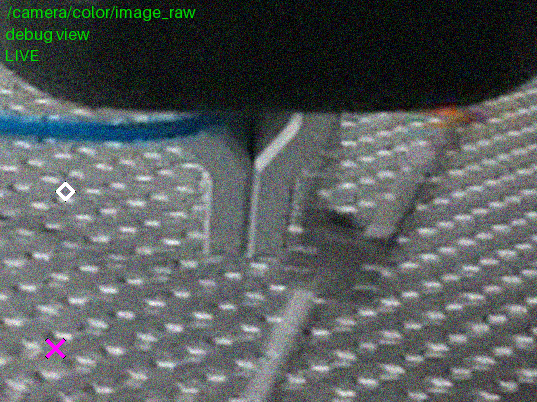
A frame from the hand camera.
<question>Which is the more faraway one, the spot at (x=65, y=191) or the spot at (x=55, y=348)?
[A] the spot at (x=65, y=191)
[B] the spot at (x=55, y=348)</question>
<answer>A</answer>
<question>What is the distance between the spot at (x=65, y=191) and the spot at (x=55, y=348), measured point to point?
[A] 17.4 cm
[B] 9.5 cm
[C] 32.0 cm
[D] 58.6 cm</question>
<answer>B</answer>
